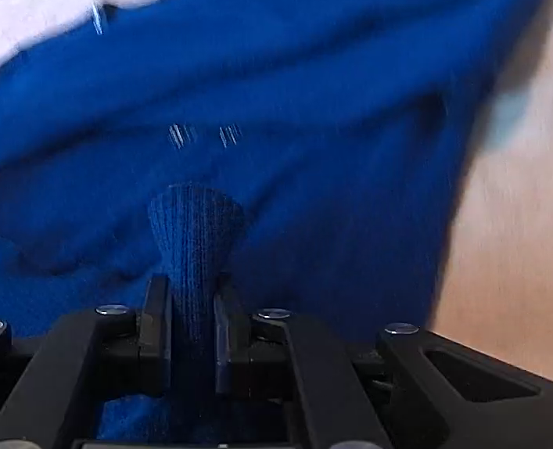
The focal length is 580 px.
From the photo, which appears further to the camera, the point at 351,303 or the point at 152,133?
the point at 152,133

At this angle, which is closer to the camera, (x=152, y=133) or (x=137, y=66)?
(x=152, y=133)

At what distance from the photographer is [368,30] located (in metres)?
0.28

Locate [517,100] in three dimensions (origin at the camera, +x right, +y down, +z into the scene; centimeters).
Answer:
(9.7, -4.6, 21.4)

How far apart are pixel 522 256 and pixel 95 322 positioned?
13.3 cm

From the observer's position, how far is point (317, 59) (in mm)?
281

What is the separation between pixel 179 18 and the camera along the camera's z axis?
15.46 inches

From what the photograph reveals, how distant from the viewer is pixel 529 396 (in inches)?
2.81

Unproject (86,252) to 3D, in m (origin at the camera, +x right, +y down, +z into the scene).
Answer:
(-0.082, 0.013, 0.244)

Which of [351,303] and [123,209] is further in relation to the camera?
[123,209]

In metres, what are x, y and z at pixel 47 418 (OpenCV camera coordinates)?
(-0.026, 0.024, 0.063)

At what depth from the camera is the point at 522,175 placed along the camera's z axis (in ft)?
0.62

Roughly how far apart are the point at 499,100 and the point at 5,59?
0.44 meters

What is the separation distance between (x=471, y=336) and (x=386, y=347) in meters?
0.08

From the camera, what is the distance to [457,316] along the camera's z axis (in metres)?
0.17

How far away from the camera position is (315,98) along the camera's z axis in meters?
0.26

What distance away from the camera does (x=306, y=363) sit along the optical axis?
0.09 metres

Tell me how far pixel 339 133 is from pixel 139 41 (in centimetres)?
21.8

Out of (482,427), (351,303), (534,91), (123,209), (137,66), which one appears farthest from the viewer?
(137,66)

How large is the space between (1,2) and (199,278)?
0.77 metres

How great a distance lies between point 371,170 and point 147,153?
4.91 inches

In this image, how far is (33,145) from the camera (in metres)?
0.34

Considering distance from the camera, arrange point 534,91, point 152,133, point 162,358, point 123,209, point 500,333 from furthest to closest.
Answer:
point 152,133, point 123,209, point 534,91, point 500,333, point 162,358
